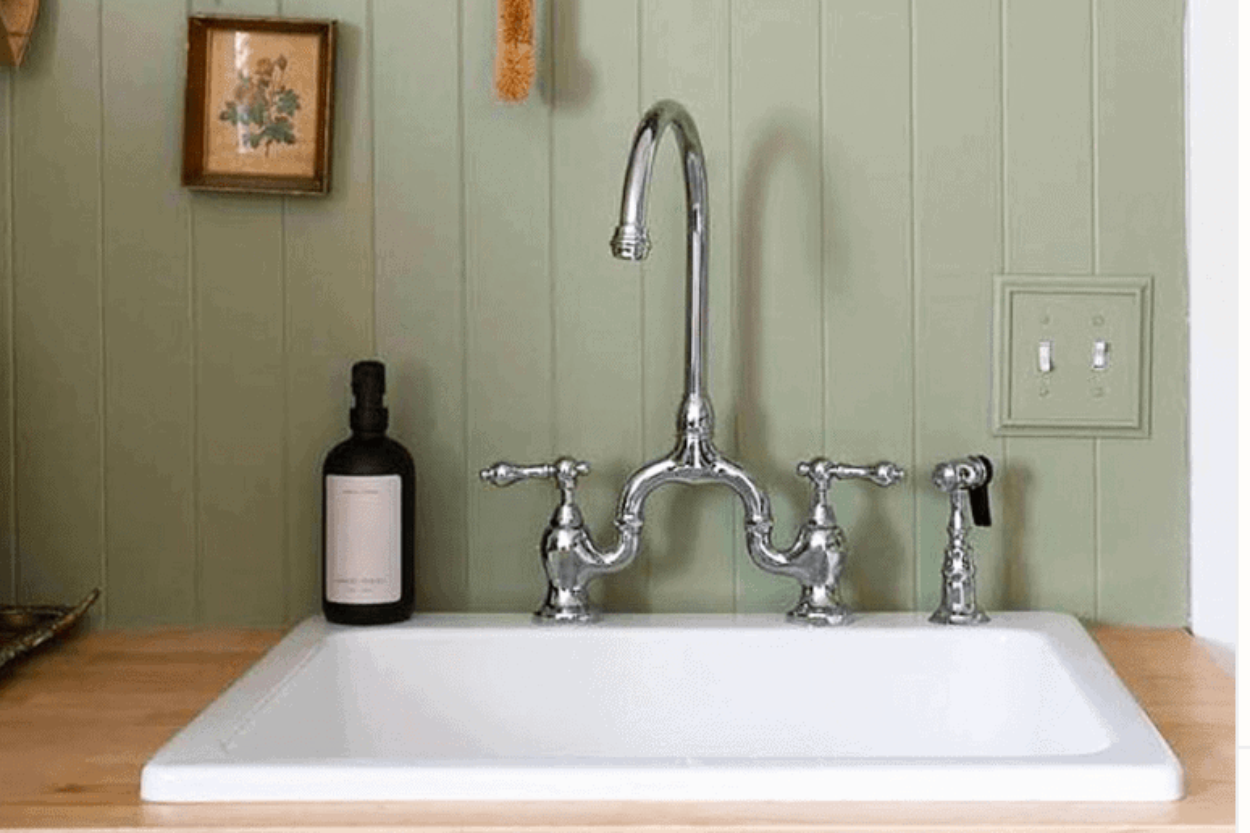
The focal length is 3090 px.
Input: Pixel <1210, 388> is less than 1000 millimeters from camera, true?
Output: no
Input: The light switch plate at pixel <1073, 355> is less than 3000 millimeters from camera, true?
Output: yes
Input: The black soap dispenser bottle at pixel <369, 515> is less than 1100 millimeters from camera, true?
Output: no
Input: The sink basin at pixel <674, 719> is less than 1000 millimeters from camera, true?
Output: no
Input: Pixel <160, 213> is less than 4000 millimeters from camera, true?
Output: yes
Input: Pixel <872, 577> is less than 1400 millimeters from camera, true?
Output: no
